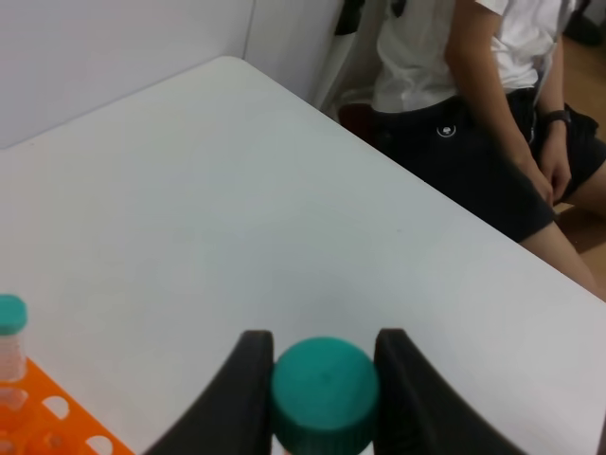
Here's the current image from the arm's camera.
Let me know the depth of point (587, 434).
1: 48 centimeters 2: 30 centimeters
1
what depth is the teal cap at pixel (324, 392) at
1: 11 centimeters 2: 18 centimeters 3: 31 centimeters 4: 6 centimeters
1
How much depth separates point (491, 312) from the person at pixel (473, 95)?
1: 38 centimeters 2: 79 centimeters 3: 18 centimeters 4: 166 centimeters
1
